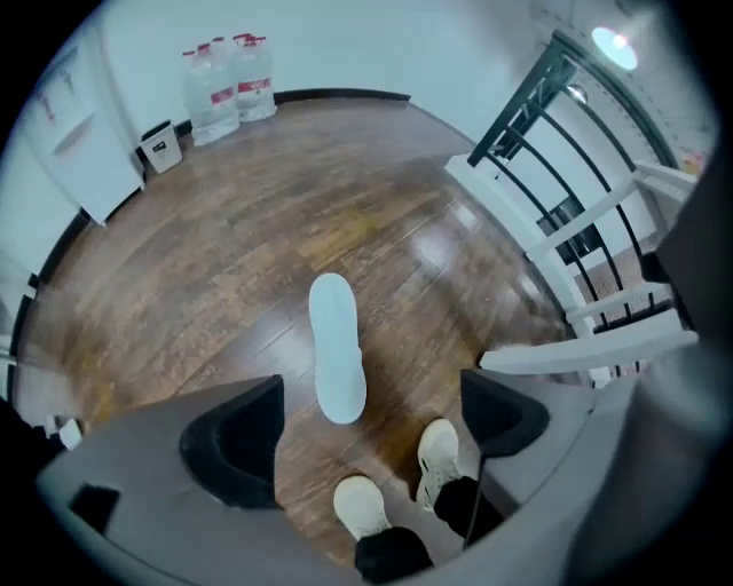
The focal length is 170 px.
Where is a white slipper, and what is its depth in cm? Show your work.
Pixel: (332, 303)
Opposite edges: (315, 350), (358, 346)
Span in pixels = √((358 - 315)² + (350 - 346)²) = 43 px
Actual span ≈ 10.4 cm
Depth = focal length × actual span / span in pixels = 170 × 10.4 / 43 = 41.1 cm
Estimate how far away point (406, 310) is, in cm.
49.9
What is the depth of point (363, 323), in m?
0.45
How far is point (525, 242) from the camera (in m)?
0.87
